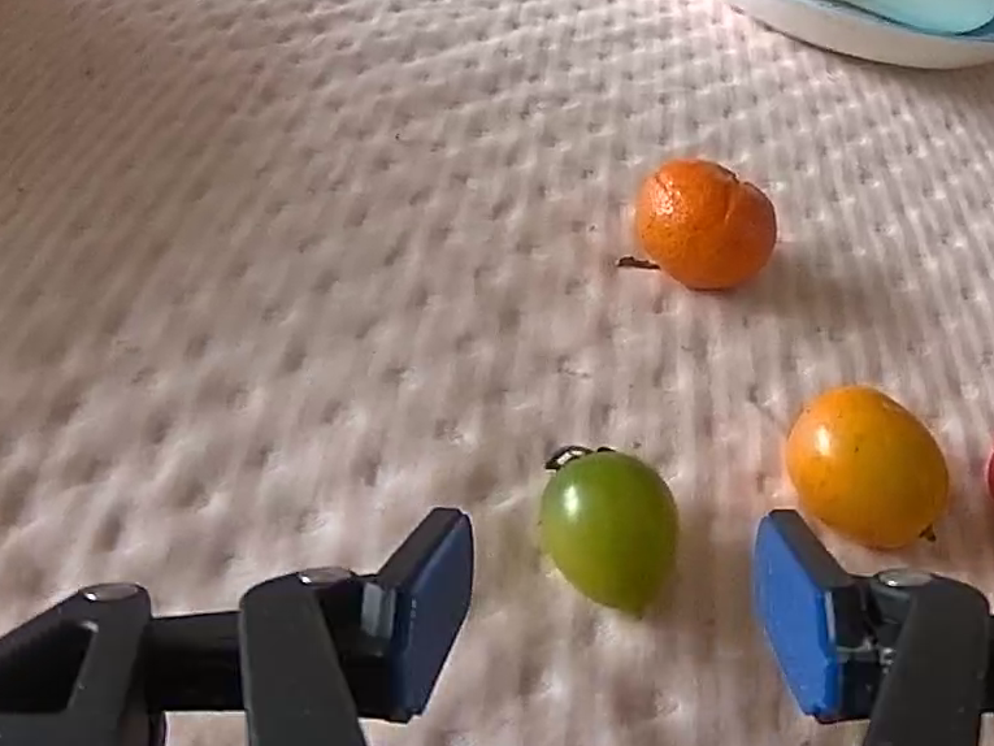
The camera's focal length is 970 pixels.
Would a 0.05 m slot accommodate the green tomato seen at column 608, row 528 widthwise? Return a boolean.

true

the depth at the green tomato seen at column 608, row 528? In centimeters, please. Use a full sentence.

The green tomato seen at column 608, row 528 sits 18.4 cm from the camera.

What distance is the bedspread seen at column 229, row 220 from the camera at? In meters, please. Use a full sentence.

From the viewpoint of this photo, the bedspread seen at column 229, row 220 is 0.264 m away.

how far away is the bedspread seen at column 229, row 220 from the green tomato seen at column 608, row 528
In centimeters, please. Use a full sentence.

The segment joining the green tomato seen at column 608, row 528 and the bedspread seen at column 229, row 220 has a length of 15.2 cm.

